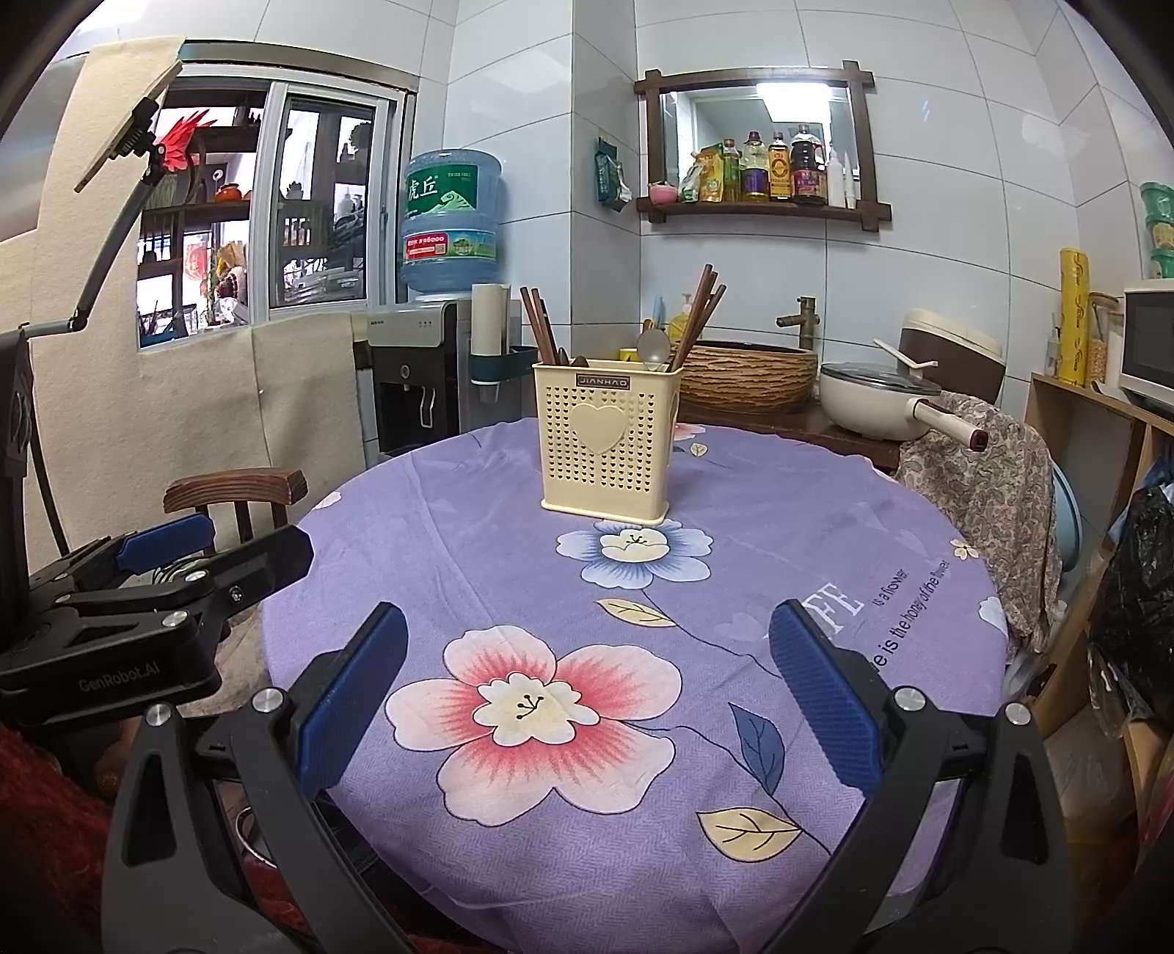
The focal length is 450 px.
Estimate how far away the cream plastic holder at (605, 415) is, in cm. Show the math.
True size ~ 13.3 cm
Edges: (540, 434), (671, 447)
Apparent size = sqrt((671 - 540)**2 + (447 - 434)**2) = 132 px
Depth = focal length * true size / apparent size = 450 * 13.3 / 132 = 45.3 cm
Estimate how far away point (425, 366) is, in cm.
100.3
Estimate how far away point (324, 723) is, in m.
0.06
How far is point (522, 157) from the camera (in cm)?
100.5
